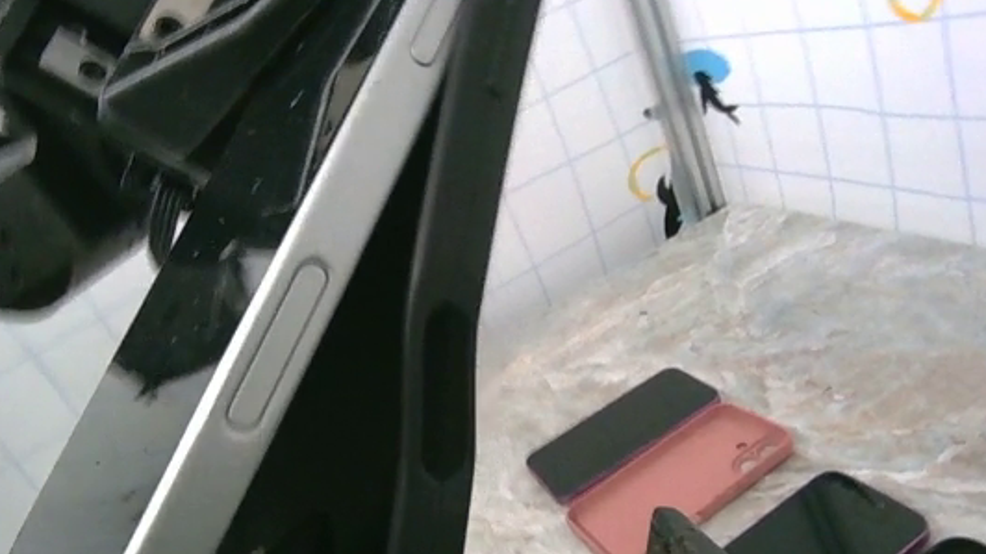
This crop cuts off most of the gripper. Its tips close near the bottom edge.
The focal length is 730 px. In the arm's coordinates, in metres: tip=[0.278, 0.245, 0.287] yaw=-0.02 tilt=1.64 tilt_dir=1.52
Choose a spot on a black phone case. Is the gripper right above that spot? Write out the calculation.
Black phone case: pixel (473, 191)
Where the gripper would land: below the picture
Offset right in the picture ≈ 0.016 m
Offset up in the picture ≈ -0.004 m
Picture right, in the arm's axes = (cos(yaw), sin(yaw)) = (cos(-0.02), sin(-0.02)) = (1.000, -0.020)
Picture up, in the arm's axes = (-sin(yaw), cos(yaw)) = (0.020, 1.000)
Move = offset right * picture right + offset up * picture up = 0.016 * (1.000, -0.020) + (-0.004) * (0.020, 1.000) = (0.016, -0.004) m
New position = tip + move = (0.278, 0.245) + (0.016, -0.004) = (0.294, 0.241) m
Length of the move = sqrt(0.016^2 + (-0.004)^2) = 0.016 m
Lined up (within 0.02 m)? 0.016 < 0.02, so yes
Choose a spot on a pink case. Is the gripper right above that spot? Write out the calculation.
Pink case: pixel (694, 490)
Where the gripper would land: below the picture
Offset right in the picture ≈ 0.036 m
Offset up in the picture ≈ 0.313 m
Picture right, in the arm's axes = (cos(yaw), sin(yaw)) = (cos(-0.02), sin(-0.02)) = (1.000, -0.020)
Picture up, in the arm's axes = (-sin(yaw), cos(yaw)) = (0.020, 1.000)
Move = offset right * picture right + offset up * picture up = 0.036 * (1.000, -0.020) + 0.313 * (0.020, 1.000) = (0.042, 0.312) m
New position = tip + move = (0.278, 0.245) + (0.042, 0.312) = (0.320, 0.557) m
Length of the move = sqrt(0.042^2 + 0.312^2) = 0.315 m
Lined up (within 0.02 m)? 0.315 >= 0.02, so no
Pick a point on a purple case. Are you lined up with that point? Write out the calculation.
Purple case: pixel (820, 540)
Where the gripper would land: below the picture
Offset right in the picture ≈ 0.088 m
Offset up in the picture ≈ 0.241 m
Picture right, in the arm's axes = (cos(yaw), sin(yaw)) = (cos(-0.02), sin(-0.02)) = (1.000, -0.020)
Picture up, in the arm's axes = (-sin(yaw), cos(yaw)) = (0.020, 1.000)
Move = offset right * picture right + offset up * picture up = 0.088 * (1.000, -0.020) + 0.241 * (0.020, 1.000) = (0.093, 0.239) m
New position = tip + move = (0.278, 0.245) + (0.093, 0.239) = (0.371, 0.484) m
Length of the move = sqrt(0.093^2 + 0.239^2) = 0.256 m
Lined up (within 0.02 m)? 0.256 >= 0.02, so no
